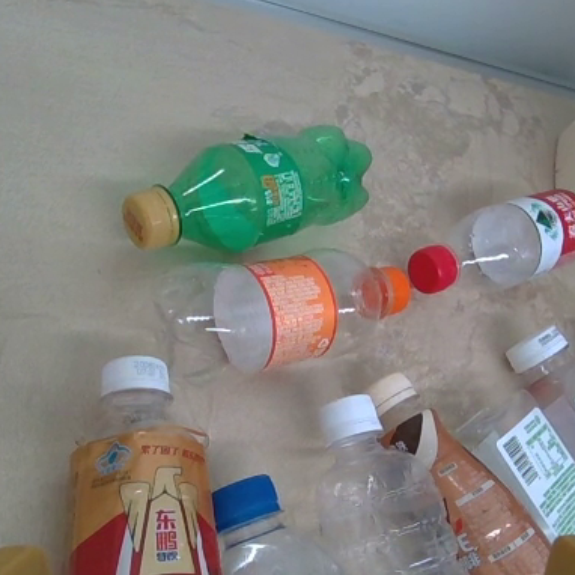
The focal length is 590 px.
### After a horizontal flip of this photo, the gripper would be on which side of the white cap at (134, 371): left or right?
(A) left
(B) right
A

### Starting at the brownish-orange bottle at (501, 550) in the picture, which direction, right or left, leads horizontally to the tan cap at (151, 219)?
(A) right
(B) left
B

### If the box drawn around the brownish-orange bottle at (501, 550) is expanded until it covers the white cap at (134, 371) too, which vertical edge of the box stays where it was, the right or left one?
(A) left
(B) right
B

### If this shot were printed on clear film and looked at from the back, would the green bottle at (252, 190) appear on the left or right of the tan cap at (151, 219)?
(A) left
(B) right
A

